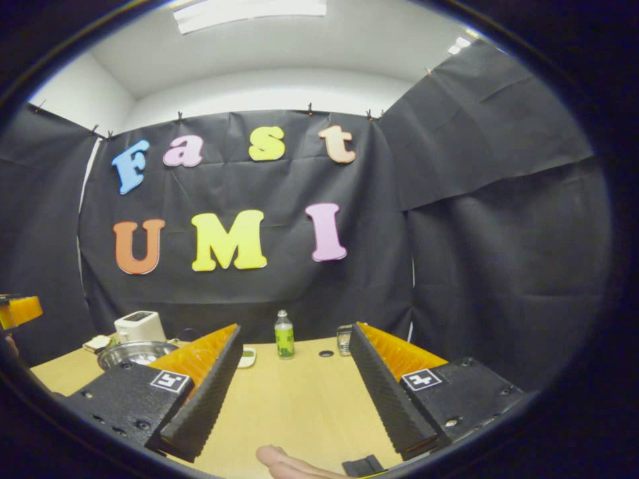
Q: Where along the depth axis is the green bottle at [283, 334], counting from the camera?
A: 0.625 m
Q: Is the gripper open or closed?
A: The gripper is open.
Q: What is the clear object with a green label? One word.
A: Bottle
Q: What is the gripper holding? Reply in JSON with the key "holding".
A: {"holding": null}
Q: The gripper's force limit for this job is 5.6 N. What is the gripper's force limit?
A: The gripper's force limit is 5.6 N.
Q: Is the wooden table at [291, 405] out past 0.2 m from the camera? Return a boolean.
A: True
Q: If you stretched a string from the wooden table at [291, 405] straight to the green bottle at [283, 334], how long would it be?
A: 0.288 m
